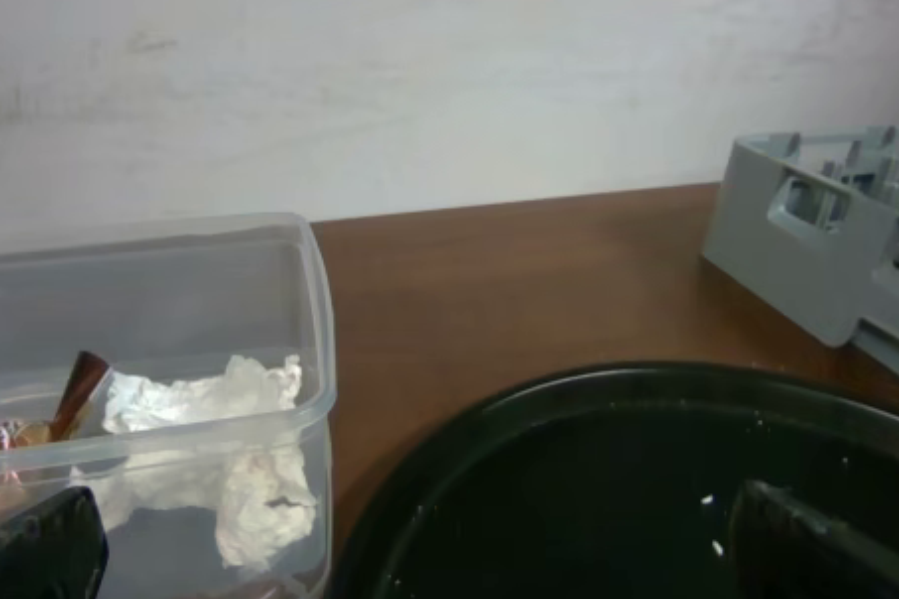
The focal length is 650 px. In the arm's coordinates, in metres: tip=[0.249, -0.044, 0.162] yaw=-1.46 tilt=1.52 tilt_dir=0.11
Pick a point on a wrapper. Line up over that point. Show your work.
Wrapper: at (72, 395)
Where the gripper would land: below the picture
Gap right in the picture ~ -0.179 m
Gap up in the picture ~ 0.196 m
Picture right, in the arm's axes = (cos(yaw), sin(yaw)) = (cos(-1.46), sin(-1.46)) = (0.111, -0.994)
Picture up, in the arm's axes = (-sin(yaw), cos(yaw)) = (0.994, 0.111)
Move = gap right * picture right + gap up * picture up = -0.179 * (0.111, -0.994) + 0.196 * (0.994, 0.111) = (0.175, 0.200) m
New position = tip + move = (0.249, -0.044) + (0.175, 0.200) = (0.424, 0.156) m
Length of the move = sqrt(0.175**2 + 0.200**2) = 0.266 m
Lined up already (within 0.02 m)? 0.266 >= 0.02, so no
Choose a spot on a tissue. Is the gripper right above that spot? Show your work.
Tissue: at (231, 439)
Where the gripper would land: below the picture
Gap right in the picture ~ -0.063 m
Gap up in the picture ~ 0.100 m
Picture right, in the arm's axes = (cos(yaw), sin(yaw)) = (cos(-1.46), sin(-1.46)) = (0.111, -0.994)
Picture up, in the arm's axes = (-sin(yaw), cos(yaw)) = (0.994, 0.111)
Move = gap right * picture right + gap up * picture up = -0.063 * (0.111, -0.994) + 0.100 * (0.994, 0.111) = (0.092, 0.074) m
New position = tip + move = (0.249, -0.044) + (0.092, 0.074) = (0.341, 0.030) m
Length of the move = sqrt(0.092**2 + 0.074**2) = 0.118 m
Lined up (within 0.02 m)? 0.118 >= 0.02, so no
